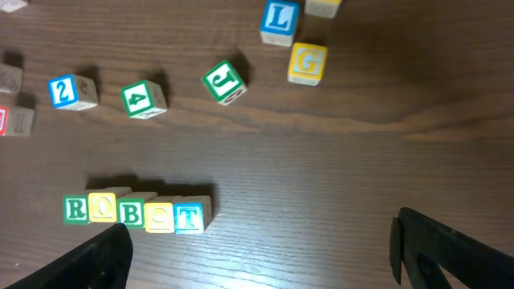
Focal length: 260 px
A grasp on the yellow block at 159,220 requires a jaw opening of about 30 mm.
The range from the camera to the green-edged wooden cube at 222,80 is 246 mm.
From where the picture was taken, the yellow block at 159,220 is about 255 mm away.
